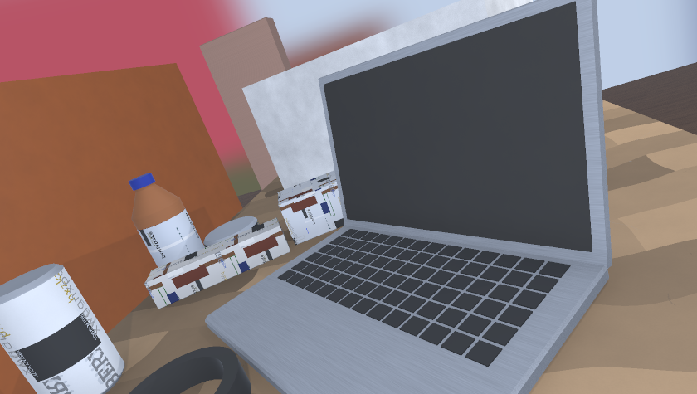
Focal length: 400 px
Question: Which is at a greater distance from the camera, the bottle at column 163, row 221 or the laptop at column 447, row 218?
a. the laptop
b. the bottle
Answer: b.

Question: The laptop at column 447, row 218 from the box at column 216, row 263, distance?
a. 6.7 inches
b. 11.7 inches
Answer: b.

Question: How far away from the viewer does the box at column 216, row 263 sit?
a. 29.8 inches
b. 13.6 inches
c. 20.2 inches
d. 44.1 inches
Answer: c.

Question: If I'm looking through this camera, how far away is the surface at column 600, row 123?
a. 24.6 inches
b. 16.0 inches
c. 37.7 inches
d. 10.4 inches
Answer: d.

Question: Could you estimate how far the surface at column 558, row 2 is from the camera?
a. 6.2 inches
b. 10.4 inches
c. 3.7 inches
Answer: b.

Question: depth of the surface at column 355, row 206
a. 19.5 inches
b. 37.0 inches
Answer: a.

